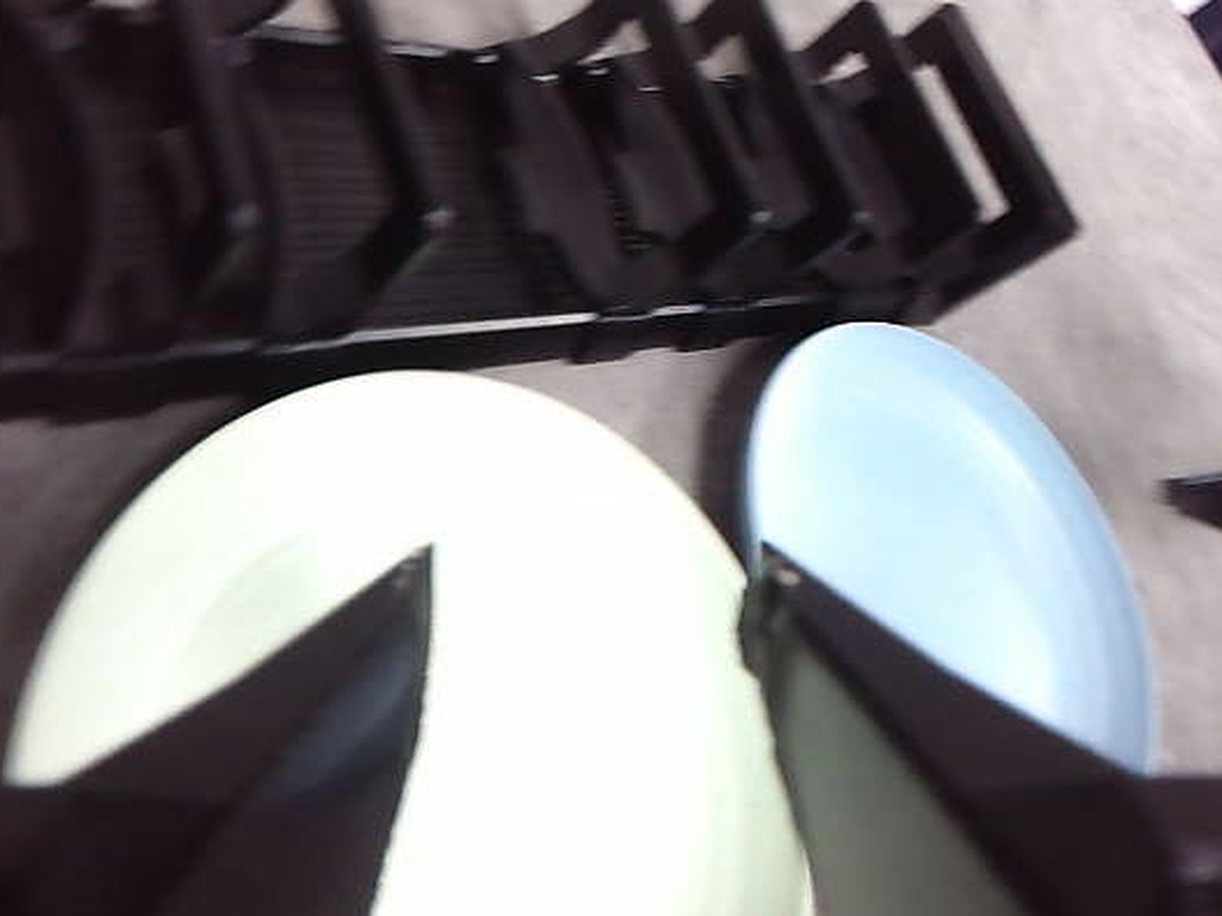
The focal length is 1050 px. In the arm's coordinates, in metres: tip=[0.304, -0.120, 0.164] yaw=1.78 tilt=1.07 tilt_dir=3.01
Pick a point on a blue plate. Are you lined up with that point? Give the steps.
Blue plate: pixel (910, 481)
Going straight down, the gripper lands at: (232, 856)
Gap right in the image ≈ 0.239 m
Gap up in the image ≈ 0.161 m
Image right, in the arm's axes = (cos(yaw), sin(yaw)) = (cos(1.78), sin(1.78)) = (-0.208, 0.978)
Image up, in the arm's axes = (-sin(yaw), cos(yaw)) = (-0.978, -0.208)
Move = gap right × image right + gap up × image up = 0.239 × (-0.208, 0.978) + 0.161 × (-0.978, -0.208) = (-0.207, 0.200) m
Target = tip + move = (0.304, -0.120) + (-0.207, 0.200) = (0.097, 0.080) m
Distance to move = √((-0.207)² + 0.200²) = 0.288 m
Lined up (within 0.02 m)? 0.288 ≥ 0.02, so no
